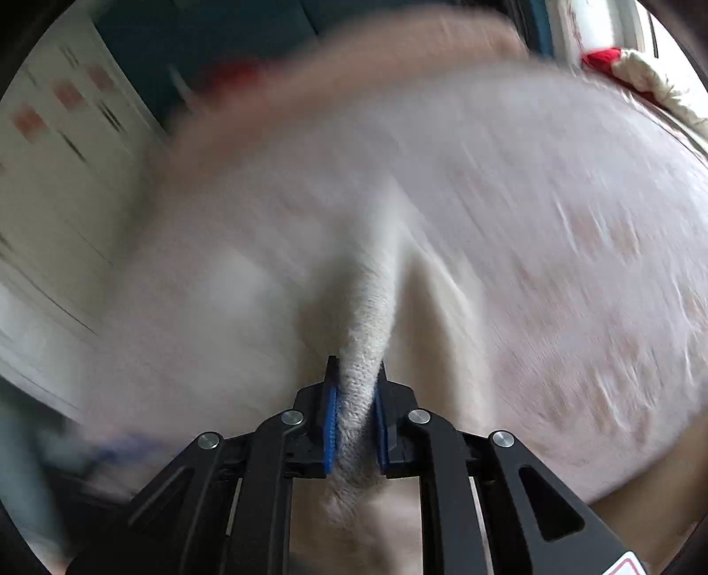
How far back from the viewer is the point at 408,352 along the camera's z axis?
23.2 centimetres

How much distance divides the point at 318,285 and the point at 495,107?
55.9 cm

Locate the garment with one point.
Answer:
[367, 327]

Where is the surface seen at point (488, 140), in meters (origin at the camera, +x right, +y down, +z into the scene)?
(0.228, -0.270, 0.374)

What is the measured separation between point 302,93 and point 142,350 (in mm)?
931

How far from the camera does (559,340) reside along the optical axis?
0.603ft

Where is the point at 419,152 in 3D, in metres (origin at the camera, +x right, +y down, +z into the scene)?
(0.108, -0.248, 0.411)

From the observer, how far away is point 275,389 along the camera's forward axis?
0.255 metres

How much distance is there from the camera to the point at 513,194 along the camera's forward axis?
0.289 meters

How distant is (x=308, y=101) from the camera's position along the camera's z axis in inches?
30.97

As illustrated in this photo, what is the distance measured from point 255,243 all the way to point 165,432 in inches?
12.77

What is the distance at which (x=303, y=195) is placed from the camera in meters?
0.454

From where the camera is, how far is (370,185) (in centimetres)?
39.6

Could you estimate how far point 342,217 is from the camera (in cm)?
37.6

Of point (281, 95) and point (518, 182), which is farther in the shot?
point (281, 95)

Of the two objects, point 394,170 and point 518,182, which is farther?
point 394,170

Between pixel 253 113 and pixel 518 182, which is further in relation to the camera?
pixel 253 113

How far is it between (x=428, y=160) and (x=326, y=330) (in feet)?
1.029
